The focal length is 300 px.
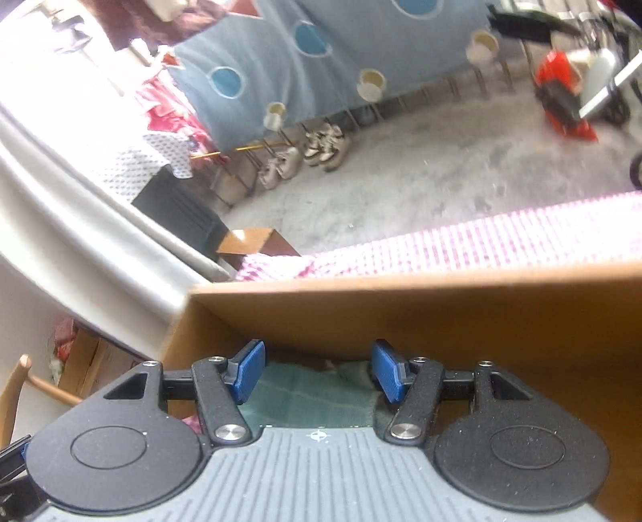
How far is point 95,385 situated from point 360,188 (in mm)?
1401

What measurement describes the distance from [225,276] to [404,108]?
46.62 inches

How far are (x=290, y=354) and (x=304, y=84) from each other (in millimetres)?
1408

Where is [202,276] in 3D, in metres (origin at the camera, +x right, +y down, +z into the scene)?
(-0.483, 0.005, 1.159)

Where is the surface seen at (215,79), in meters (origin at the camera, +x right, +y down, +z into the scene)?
(-0.563, -1.044, 1.286)

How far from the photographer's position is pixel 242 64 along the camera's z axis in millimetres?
1200

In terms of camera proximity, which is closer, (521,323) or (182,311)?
(521,323)

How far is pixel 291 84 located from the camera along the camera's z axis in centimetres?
126.7

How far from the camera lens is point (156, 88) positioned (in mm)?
1354

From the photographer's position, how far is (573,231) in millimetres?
176

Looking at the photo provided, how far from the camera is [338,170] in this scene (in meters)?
1.335

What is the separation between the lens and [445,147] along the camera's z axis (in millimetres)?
1041

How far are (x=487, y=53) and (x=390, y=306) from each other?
1.393 metres

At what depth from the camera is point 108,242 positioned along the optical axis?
0.834 m

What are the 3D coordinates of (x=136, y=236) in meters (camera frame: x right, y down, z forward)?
(-0.651, -0.135, 0.911)

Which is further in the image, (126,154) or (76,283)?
(126,154)

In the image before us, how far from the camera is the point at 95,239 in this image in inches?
31.09

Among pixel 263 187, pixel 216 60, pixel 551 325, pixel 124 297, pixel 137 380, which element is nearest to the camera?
pixel 137 380

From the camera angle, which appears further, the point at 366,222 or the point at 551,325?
the point at 366,222

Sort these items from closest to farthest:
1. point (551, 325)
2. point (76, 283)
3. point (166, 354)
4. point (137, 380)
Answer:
point (137, 380) < point (551, 325) < point (166, 354) < point (76, 283)

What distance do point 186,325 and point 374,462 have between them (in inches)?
8.69

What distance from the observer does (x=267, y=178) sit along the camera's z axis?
1562 millimetres

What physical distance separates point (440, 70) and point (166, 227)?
139.4 centimetres
